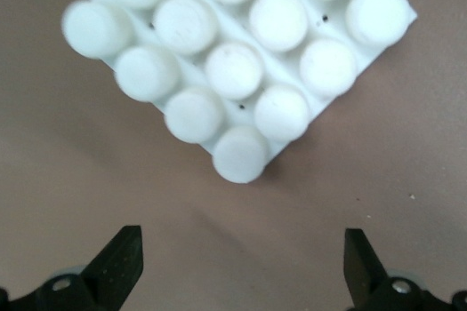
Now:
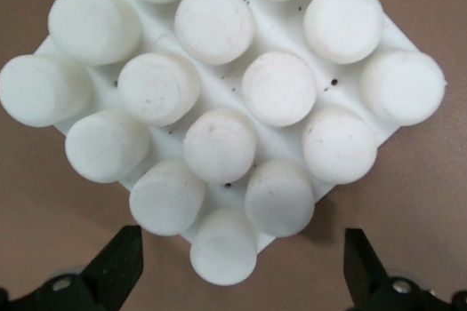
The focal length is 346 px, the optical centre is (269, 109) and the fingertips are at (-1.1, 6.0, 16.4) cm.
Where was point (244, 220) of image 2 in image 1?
[254, 132]
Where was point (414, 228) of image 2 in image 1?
[396, 142]
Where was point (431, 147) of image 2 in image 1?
[408, 71]
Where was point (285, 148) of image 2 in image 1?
[286, 74]
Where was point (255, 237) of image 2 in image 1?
[264, 146]
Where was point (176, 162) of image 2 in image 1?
[199, 87]
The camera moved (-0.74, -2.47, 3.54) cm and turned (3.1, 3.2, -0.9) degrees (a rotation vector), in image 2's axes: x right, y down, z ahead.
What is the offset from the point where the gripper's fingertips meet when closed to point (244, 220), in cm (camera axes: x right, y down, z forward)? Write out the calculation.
Match in image 1: (254, 132)
Lens distortion: small
Corrected for the turn = (254, 132) rotated by (-3.1, -3.2, 0.9) degrees = (234, 151)
Parallax in y = 151 - 220 = -69 px
Pixels from centre = 151 - 109 = 42 px
Depth = (focal length * move down - pixels from centre * move ahead) / parallax = (346 * (-2.47) - 42 * 3.54) / (-69) = (-854.62 - 148.68) / (-69) = -1003.3 / (-69) = 14.5 cm
Right of the camera = (x - centre x) * depth / focal length = (244 - 269) * 14.5 / 346 = -1.0 cm
Down from the camera = (y - centre y) * depth / focal length = (220 - 109) * 14.5 / 346 = 4.7 cm
From the fingertips = (right, down, depth) - fingertips = (-1.0, 4.7, 14.5) - (-1.1, 6.0, 16.4) = (0.1, -1.3, -1.9) cm
Would closing now pinch that exact spot? maybe
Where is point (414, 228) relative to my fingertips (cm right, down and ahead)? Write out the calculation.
Match in image 1: (396, 142)
Lens distortion: small
Corrected for the turn = (396, 142) rotated by (-3.1, -3.2, 0.9) degrees = (375, 162)
Parallax in y = 162 - 228 = -66 px
Pixels from centre = 162 - 109 = 53 px
Depth = (focal length * move down - pixels from centre * move ahead) / parallax = (346 * (-2.47) - 53 * 3.54) / (-66) = (-854.62 - 187.62) / (-66) = -1042.24 / (-66) = 15.8 cm
Right of the camera = (x - centre x) * depth / focal length = (414 - 269) * 15.8 / 346 = 6.6 cm
Down from the camera = (y - centre y) * depth / focal length = (228 - 109) * 15.8 / 346 = 5.4 cm
From the fingertips = (right, down, depth) - fingertips = (6.6, 5.4, 15.8) - (-1.1, 6.0, 16.4) = (7.7, -0.6, -0.6) cm
Would closing now pinch that exact spot? no
